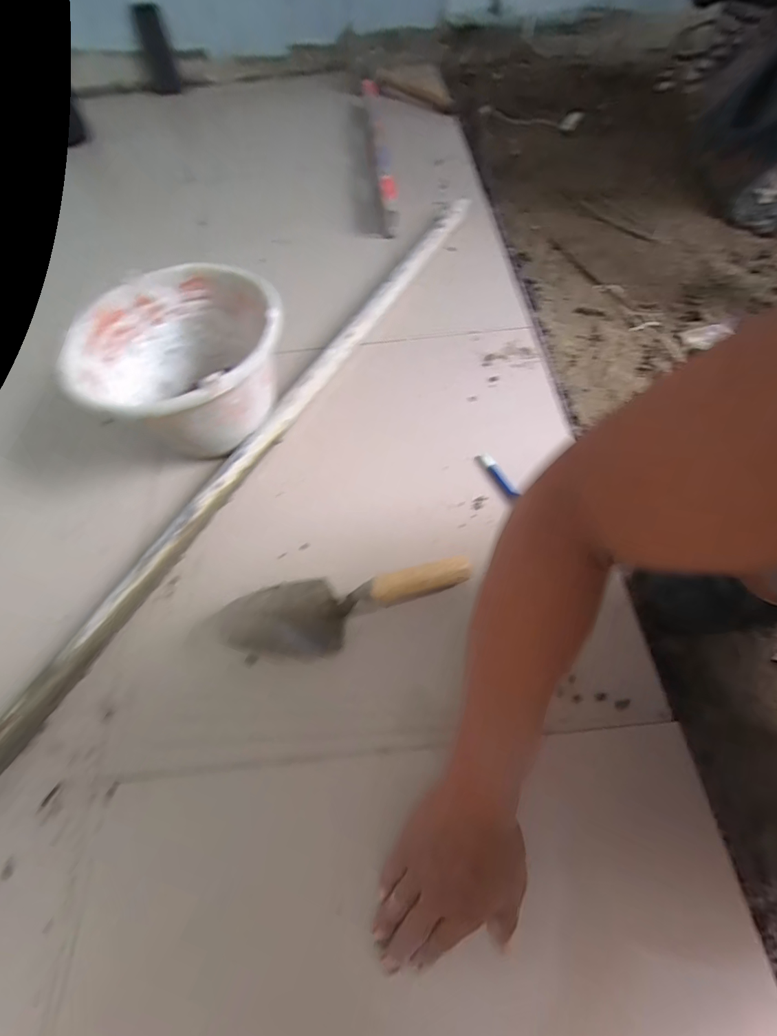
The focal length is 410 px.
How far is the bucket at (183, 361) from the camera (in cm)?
53.9
